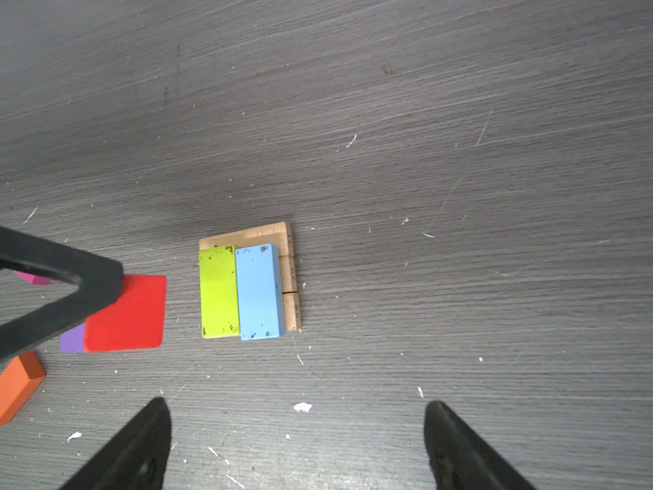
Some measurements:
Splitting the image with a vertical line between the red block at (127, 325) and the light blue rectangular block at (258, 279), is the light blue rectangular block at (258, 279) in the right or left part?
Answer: right
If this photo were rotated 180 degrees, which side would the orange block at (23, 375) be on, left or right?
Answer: right
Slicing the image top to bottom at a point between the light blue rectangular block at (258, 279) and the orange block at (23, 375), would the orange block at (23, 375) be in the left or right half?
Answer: left
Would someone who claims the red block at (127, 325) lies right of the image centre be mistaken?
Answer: yes
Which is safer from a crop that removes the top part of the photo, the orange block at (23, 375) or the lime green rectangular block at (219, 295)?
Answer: the orange block
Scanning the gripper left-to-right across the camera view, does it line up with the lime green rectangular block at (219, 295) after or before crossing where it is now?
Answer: before
